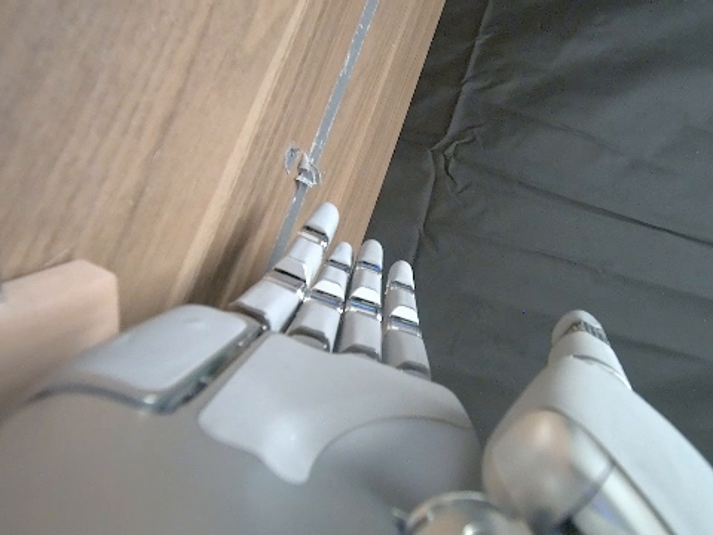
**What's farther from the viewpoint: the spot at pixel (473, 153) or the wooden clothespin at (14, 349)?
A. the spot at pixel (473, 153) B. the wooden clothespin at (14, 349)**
A

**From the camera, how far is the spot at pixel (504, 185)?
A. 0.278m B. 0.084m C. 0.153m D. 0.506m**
D

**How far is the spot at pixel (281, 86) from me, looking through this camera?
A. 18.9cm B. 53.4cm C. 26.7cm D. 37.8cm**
A

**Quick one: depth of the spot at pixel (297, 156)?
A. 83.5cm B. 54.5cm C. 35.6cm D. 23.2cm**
D

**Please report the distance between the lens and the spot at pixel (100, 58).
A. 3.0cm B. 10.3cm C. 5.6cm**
B

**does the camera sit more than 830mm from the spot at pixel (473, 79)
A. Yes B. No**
B

